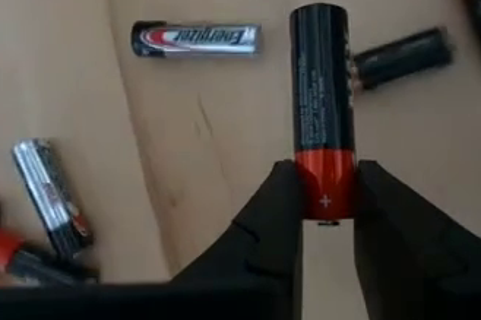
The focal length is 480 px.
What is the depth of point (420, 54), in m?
0.160
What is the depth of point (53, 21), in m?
0.201
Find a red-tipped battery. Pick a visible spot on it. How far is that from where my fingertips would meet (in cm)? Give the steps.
Where the fingertips would meet: at (330, 183), depth ≈ 11.0 cm
Red-tipped battery: at (320, 57), depth ≈ 10.8 cm
Ahead = object depth - fingertip depth = 10.8 - 11.0 = -0.2 cm
Right of the fingertips ≈ -0.2 cm
Down from the fingertips ≈ -2.9 cm
Straight-line distance = √(ahead² + right² + down²) = √((-0.2)² + (-0.2)² + (-2.9)²) = 2.9 cm
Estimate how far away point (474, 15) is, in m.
0.159
